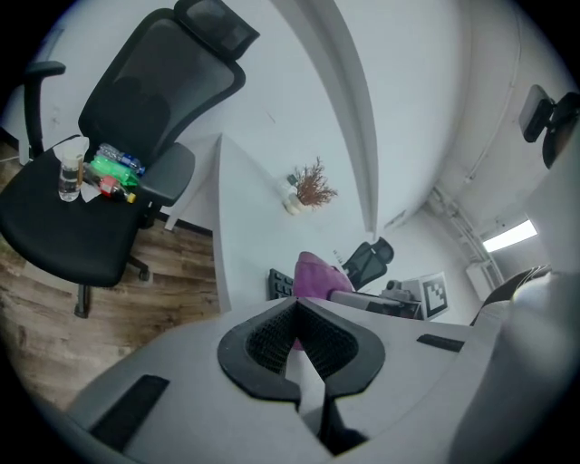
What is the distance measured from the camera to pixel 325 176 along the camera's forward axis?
3.441 feet

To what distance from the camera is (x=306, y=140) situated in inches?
29.69

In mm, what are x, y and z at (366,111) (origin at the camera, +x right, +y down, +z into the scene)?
(430, -706, 597)

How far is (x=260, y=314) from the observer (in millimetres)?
79

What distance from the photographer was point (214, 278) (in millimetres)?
906

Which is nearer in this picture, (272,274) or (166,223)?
(272,274)

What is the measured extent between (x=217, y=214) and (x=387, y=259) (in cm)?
141.8

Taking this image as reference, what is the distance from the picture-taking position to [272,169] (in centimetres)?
83.6

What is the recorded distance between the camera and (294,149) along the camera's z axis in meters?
0.777

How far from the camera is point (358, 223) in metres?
2.085

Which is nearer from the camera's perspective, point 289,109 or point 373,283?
point 289,109

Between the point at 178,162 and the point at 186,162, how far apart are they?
27 millimetres

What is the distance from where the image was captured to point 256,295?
19.7 centimetres

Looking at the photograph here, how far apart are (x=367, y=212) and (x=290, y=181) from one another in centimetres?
147.3

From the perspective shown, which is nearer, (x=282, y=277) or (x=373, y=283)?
(x=282, y=277)

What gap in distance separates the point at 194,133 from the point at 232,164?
1.165 feet

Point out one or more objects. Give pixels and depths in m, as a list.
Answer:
- cloth [312, 275]: 0.197 m

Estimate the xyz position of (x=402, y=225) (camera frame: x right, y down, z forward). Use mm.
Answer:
(2579, -149, 2742)
